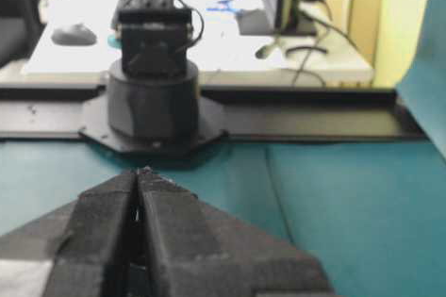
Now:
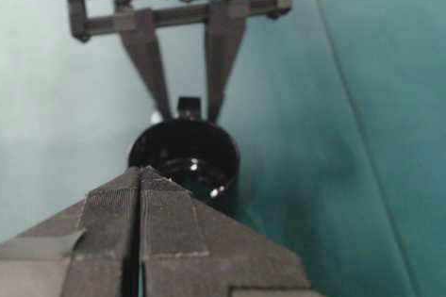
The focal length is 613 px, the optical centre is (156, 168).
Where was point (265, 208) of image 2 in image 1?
out of view
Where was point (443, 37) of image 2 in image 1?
[406, 282]
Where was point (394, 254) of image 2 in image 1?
out of view
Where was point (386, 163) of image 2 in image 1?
out of view
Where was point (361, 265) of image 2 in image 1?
out of view
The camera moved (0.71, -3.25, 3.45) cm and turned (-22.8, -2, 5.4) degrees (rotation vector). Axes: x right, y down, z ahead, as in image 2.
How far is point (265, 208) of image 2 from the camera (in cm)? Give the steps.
Same point in image 1: out of view, so can't triangulate
Depth by eye ≈ 43.3 cm
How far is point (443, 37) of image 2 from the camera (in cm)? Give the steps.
Same point in image 1: (406, 282)
Lens distortion: small
Corrected for the turn = (406, 282) rotated by (22.8, 2, -5.4) degrees = (433, 9)
Shift in y = 9 − 37 = -28 px
Pixels from centre = 9 − 168 = -159 px
Depth = (focal length × move down − pixels from centre × move ahead) / shift = (613 × (-3.25) − (-159) × 3.45) / (-28) = (-1992.25 − (-548.55)) / (-28) = -1443.7 / (-28) = 51.6 cm
